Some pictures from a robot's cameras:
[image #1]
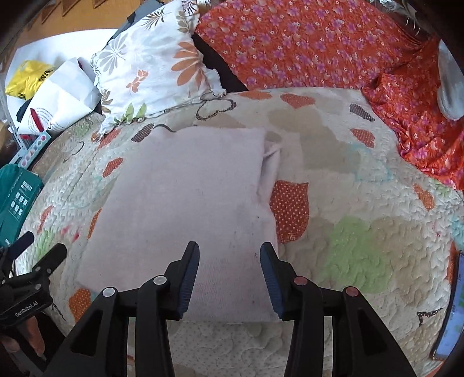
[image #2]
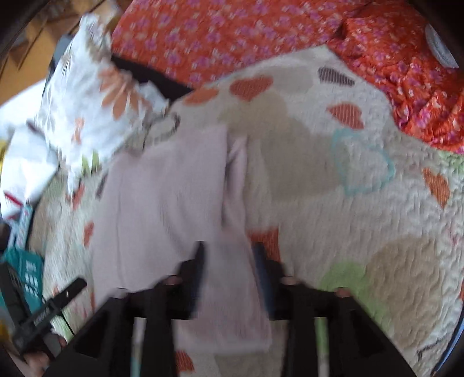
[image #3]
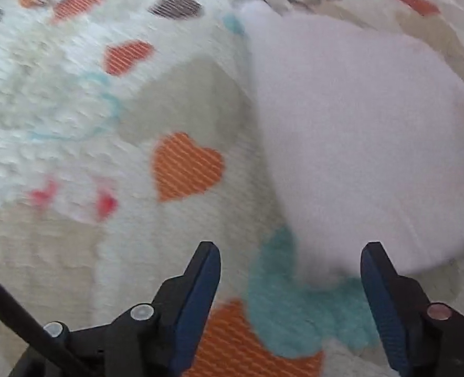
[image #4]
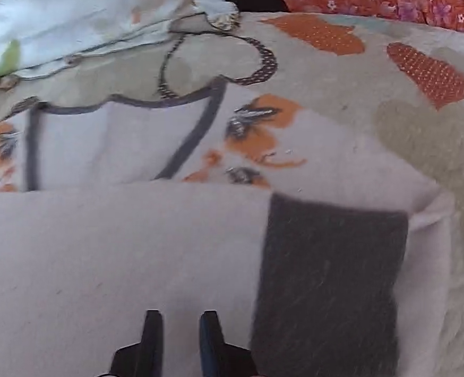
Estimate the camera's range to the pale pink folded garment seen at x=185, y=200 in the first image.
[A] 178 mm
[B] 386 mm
[A]
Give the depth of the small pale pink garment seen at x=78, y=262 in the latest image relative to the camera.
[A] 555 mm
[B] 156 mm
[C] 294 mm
[B]
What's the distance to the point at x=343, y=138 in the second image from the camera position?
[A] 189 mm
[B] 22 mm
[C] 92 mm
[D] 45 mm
[A]
